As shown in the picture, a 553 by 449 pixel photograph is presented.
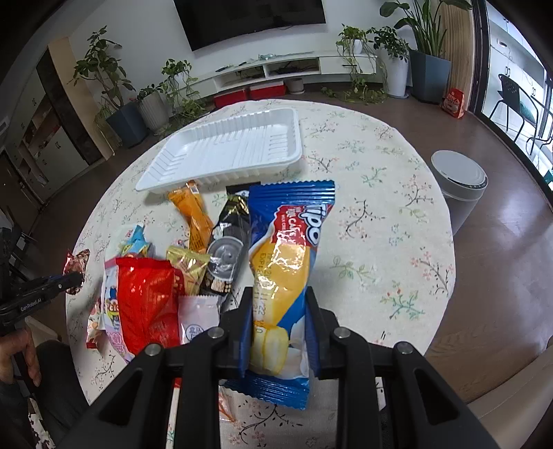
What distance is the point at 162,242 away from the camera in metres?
0.252

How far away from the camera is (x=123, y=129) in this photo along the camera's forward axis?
169.0 cm

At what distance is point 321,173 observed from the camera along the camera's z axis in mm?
269

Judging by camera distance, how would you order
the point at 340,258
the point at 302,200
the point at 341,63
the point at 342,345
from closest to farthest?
the point at 342,345 → the point at 302,200 → the point at 340,258 → the point at 341,63

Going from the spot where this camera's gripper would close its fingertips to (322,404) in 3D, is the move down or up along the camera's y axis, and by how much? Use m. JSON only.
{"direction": "down", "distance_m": 0.087}

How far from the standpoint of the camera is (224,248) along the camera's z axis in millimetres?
193

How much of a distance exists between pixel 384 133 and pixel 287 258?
324 millimetres

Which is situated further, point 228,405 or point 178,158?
point 178,158

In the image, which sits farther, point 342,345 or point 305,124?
point 305,124

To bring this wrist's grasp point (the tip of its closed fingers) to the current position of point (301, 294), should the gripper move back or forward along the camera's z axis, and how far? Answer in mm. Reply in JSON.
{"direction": "back", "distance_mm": 29}

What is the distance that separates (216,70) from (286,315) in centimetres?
238.4

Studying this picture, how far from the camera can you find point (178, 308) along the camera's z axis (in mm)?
156

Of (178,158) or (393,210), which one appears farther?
(178,158)

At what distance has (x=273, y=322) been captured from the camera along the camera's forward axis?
0.094 metres

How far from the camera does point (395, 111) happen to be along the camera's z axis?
1.281 metres

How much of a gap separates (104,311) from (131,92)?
103.49 inches

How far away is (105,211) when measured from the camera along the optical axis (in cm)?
33.8

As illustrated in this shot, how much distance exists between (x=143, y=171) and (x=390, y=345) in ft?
1.714

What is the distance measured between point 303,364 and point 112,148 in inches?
128.57

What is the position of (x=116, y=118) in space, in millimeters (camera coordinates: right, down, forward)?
(-1785, -1347, 1548)

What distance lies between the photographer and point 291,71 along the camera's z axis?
155.1 centimetres

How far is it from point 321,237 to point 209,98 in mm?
2185

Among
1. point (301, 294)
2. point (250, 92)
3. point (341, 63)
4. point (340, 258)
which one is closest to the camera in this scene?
point (301, 294)

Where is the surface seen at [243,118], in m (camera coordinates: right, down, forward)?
(-0.068, -0.241, 0.369)

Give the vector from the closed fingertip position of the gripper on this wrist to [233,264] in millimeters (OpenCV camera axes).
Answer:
(-41, -14, 61)

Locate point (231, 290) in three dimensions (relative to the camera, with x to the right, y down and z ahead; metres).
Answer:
(-0.045, 0.049, 0.197)

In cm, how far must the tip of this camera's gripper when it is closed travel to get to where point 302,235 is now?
4.4
